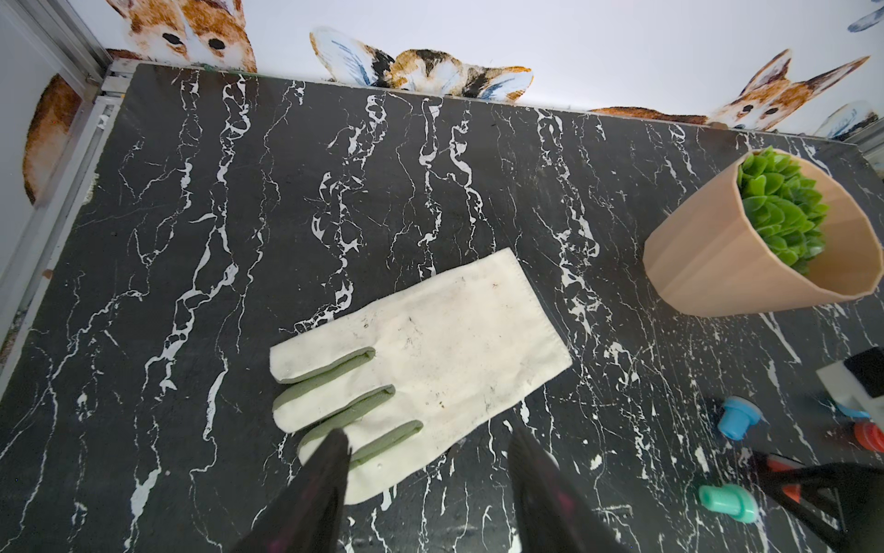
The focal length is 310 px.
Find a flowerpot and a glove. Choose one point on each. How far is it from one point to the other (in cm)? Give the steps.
Flowerpot: pixel (713, 269), depth ≈ 28.2 cm
Glove: pixel (415, 367), depth ≈ 27.4 cm
Difference in the image plane ≈ 28.4 cm
Depth difference = 28.2 - 27.4 = 0.8 cm
Straight-line distance = √(difference in the image plane² + depth difference²) = √(28.4² + 0.8²) = 28.4 cm
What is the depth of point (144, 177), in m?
0.306
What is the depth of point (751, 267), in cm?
25.3
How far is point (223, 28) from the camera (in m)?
0.355
